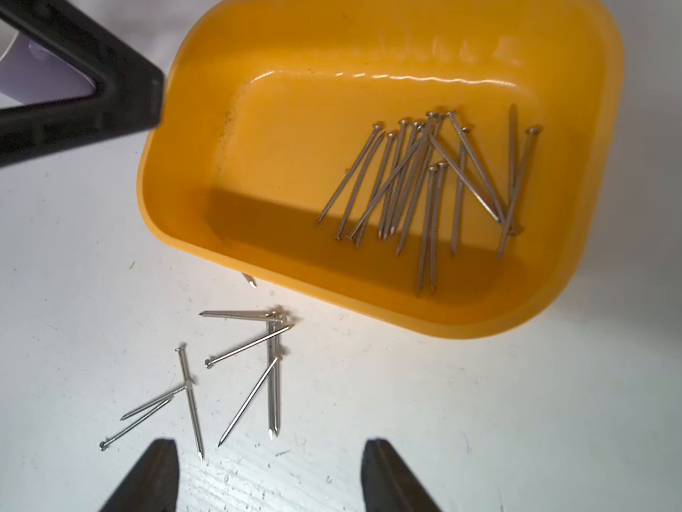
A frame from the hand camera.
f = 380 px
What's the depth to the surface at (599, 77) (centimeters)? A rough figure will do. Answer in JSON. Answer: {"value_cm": 18}
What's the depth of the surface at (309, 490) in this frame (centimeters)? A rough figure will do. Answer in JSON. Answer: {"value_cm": 23}
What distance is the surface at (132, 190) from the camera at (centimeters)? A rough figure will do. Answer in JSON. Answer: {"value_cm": 31}
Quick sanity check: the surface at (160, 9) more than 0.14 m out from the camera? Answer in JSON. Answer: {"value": true}
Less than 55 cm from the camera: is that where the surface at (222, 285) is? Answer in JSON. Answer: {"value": true}
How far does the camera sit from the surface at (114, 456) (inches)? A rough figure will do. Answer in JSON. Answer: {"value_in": 11}
